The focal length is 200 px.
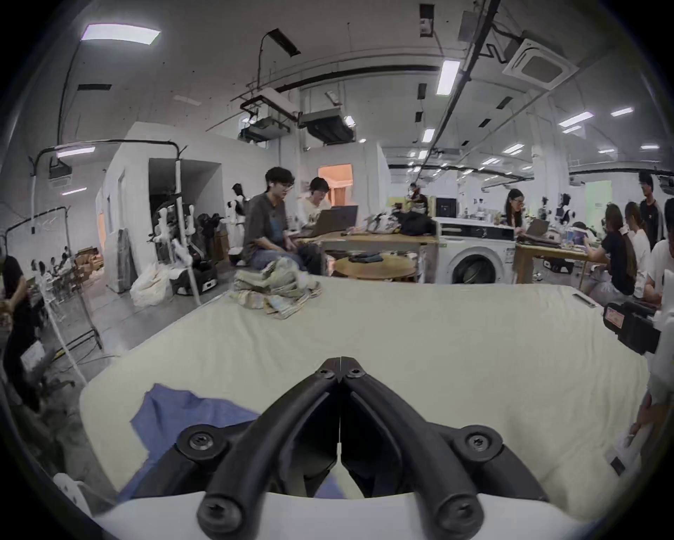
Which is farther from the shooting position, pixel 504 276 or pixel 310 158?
pixel 310 158

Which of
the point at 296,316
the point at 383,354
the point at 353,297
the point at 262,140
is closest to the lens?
the point at 383,354

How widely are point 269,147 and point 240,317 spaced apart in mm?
6340

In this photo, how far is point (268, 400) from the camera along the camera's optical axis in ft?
1.06

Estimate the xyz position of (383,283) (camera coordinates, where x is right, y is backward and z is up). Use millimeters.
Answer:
(217, -929, -62)

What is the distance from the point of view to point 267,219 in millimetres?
1505

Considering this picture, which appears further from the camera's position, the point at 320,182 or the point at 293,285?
the point at 320,182

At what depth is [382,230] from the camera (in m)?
1.38

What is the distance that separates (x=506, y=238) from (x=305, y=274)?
1.30m

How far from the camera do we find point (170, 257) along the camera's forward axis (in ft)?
9.01

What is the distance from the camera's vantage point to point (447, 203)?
6550 mm

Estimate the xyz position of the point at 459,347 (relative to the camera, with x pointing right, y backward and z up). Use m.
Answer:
(0.321, -0.439, -0.203)

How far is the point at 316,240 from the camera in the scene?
52.31 inches

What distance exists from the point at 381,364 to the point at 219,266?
13.807 ft

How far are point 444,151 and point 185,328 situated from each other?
8915 millimetres

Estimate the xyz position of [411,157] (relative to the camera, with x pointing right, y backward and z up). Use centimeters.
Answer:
(291.0, -669.0, 443.8)

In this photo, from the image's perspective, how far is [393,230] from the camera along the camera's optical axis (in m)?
1.37

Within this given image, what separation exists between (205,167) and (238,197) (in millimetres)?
1847

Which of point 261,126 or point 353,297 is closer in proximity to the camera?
point 353,297

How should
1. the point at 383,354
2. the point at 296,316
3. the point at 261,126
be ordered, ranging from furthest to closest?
the point at 261,126
the point at 296,316
the point at 383,354

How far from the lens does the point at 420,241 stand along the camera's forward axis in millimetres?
1167

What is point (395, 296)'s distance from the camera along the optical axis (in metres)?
0.78

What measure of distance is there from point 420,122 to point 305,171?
486.7cm
